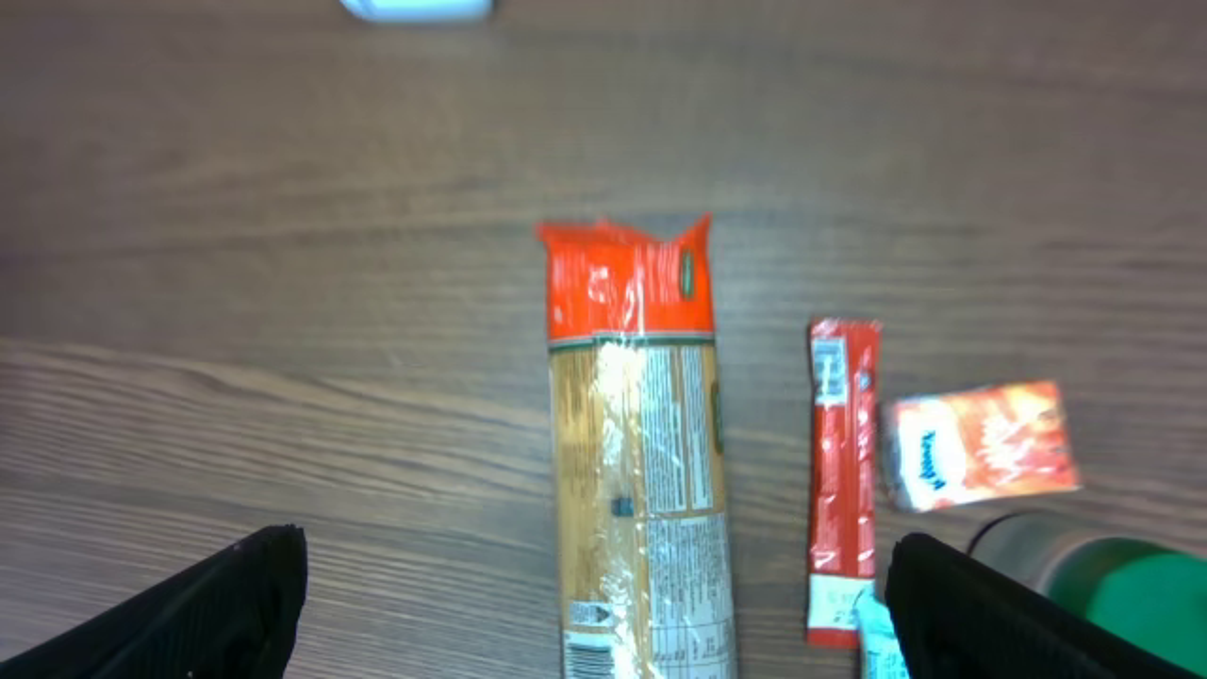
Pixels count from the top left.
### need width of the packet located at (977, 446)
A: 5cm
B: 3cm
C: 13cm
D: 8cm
A

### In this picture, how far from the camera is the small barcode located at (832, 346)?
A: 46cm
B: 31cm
B

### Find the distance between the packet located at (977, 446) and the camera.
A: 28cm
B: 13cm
A

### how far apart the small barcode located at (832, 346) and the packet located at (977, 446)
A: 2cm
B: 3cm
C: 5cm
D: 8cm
D

